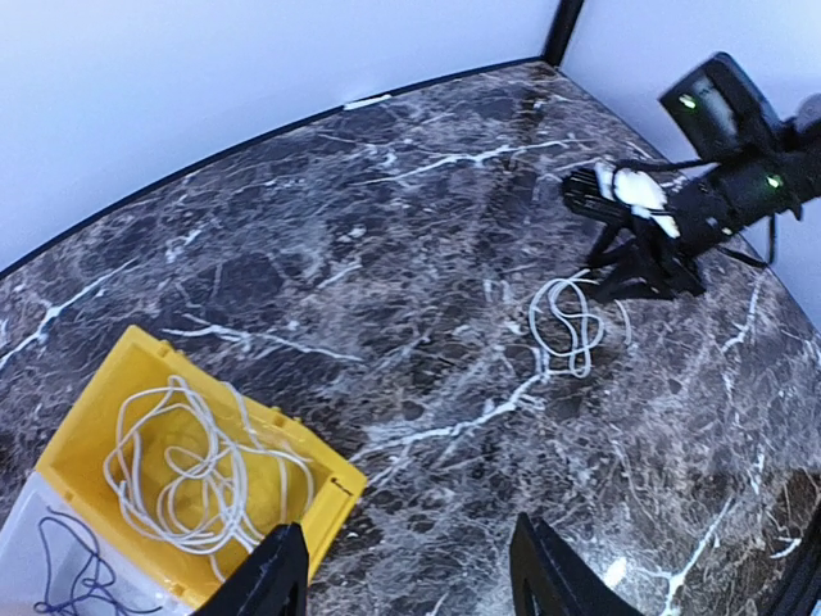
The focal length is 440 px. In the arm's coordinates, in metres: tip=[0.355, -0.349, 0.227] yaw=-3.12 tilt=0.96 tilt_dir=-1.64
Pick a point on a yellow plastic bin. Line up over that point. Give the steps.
Yellow plastic bin: at (141, 362)
Spot straight below the gripper: (372, 546)
Offset right in the picture ≈ -0.157 m
Offset up in the picture ≈ 0.101 m
Picture right, in the arm's axes = (cos(yaw), sin(yaw)) = (cos(-3.12), sin(-3.12)) = (-1.000, -0.022)
Picture up, in the arm's axes = (-sin(yaw), cos(yaw)) = (0.022, -1.000)
Move = offset right × picture right + offset up × picture up = -0.157 × (-1.000, -0.022) + 0.101 × (0.022, -1.000) = (0.159, -0.098) m
Goal = tip + move = (0.355, -0.349) + (0.159, -0.098) = (0.514, -0.447) m
Length of the move = √(0.159² + (-0.098)²) = 0.187 m
Already lined up (within 0.02 m)? 0.187 ≥ 0.02, so no
